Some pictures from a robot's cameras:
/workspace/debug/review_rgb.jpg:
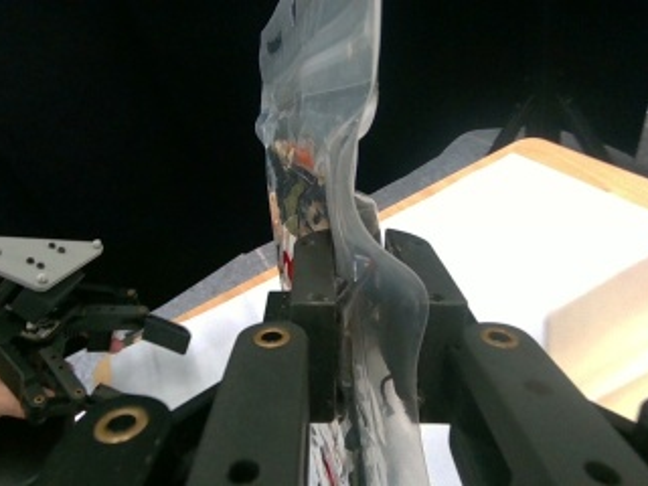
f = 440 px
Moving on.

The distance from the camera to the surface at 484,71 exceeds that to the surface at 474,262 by 92.8 cm.
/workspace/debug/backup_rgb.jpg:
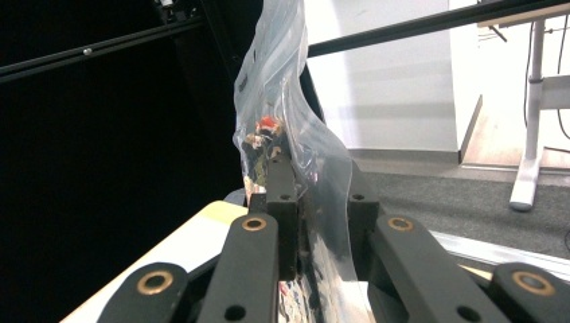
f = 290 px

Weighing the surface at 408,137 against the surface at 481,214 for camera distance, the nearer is the surface at 481,214.
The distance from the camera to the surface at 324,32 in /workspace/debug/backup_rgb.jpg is 139.2 cm.
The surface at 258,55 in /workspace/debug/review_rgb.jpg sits 103.3 cm from the camera.
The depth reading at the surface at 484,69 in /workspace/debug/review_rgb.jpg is 132.9 cm.
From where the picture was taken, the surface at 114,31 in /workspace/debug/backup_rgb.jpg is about 103.5 cm away.
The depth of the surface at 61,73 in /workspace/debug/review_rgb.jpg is 90.7 cm.
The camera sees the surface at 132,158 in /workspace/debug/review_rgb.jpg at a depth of 105.6 cm.
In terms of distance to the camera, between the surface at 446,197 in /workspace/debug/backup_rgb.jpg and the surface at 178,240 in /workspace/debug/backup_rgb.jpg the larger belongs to the surface at 446,197 in /workspace/debug/backup_rgb.jpg.
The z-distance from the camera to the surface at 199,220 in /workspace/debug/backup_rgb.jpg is 54.0 cm.
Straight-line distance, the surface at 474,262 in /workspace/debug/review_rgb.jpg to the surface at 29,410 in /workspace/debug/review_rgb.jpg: 36.4 cm.
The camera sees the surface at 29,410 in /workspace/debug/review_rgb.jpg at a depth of 27.6 cm.
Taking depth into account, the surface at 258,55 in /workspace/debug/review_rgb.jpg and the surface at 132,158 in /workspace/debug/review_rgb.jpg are 39.0 cm apart.
